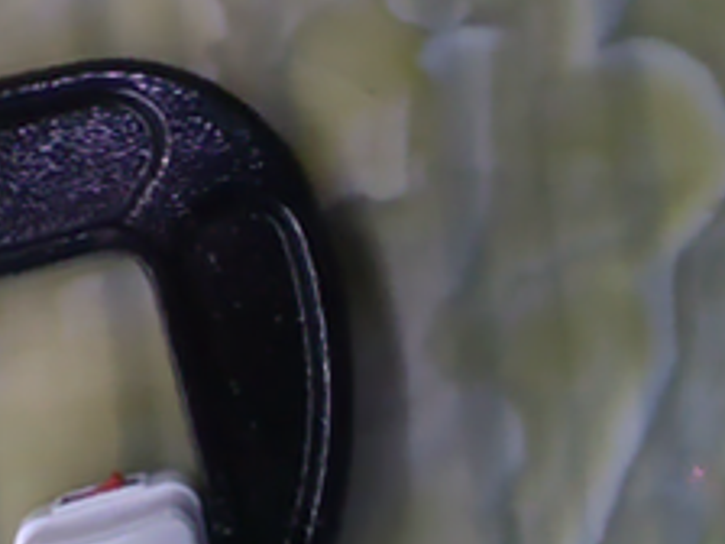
Prompt: How far does the camera sit from pixel <380, 244> in millimeters? No need to be exact. Say it as you would aloud.
Response: three hundred forty-two millimetres

Prompt: I want to know how far pixel <289, 170> is from the camera. I need it in millimeters. No need to be exact. Say it as you would aloud.
Response: three hundred twenty-seven millimetres

Prompt: What's the camera's distance to pixel <341, 383> in millimeters? No need to be exact. Say it as you would aloud.
Response: three hundred twenty-six millimetres

Prompt: Estimate how far from the lens pixel <393, 140> is. I need it in millimeters. No need to be exact. Say it as you would aloud.
Response: three hundred forty-two millimetres

Prompt: Depth of pixel <250, 312> from the viewer in millimeters? No need to be exact. Say it as you would aloud.
Response: three hundred twenty-five millimetres

Prompt: Is the gap between the camera and pixel <85, 189> smaller than 590 millimetres?
Response: yes

Prompt: What's the depth of pixel <691, 118> in this frame in millimeters? No need to be exact. Say it as you would aloud.
Response: three hundred forty-nine millimetres

